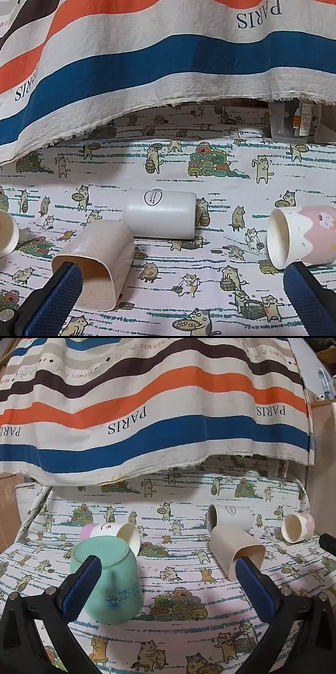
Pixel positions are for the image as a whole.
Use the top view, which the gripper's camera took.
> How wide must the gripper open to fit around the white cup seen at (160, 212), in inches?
I'd say 3.1in.
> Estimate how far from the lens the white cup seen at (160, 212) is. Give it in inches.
It's roughly 14.0in from the lens.
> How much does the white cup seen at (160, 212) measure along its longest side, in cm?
It's 11.0cm long.
